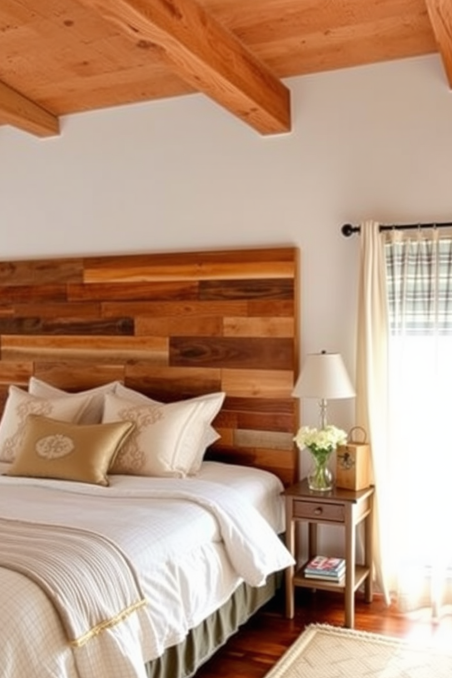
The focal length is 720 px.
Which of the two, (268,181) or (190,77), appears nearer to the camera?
(190,77)

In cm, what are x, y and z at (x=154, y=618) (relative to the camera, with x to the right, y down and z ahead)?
(-24, 96, 244)

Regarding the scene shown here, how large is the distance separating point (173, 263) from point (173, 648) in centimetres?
214

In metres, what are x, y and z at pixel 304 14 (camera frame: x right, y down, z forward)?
(0.34, -1.42, 3.17)

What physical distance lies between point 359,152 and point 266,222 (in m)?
0.61

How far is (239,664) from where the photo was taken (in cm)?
301

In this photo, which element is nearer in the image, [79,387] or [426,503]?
[426,503]

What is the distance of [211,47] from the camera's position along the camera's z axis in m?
3.07

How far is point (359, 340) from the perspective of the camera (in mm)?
3622

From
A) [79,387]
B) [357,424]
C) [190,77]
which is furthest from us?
[79,387]

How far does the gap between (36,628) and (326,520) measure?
1718 millimetres

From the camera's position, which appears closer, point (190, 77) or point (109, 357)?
point (190, 77)

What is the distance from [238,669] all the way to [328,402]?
4.65 ft

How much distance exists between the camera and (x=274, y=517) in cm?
361

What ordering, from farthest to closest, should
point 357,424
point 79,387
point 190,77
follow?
1. point 79,387
2. point 357,424
3. point 190,77

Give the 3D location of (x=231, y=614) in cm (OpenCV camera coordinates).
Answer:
(2, 120, 312)

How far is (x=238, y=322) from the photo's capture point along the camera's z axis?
3.92 metres

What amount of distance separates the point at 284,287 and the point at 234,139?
88 cm

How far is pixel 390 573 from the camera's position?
3.59m

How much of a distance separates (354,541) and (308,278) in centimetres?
136

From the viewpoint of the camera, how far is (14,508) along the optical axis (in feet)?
9.29

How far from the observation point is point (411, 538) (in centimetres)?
352

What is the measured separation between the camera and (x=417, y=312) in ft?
11.6
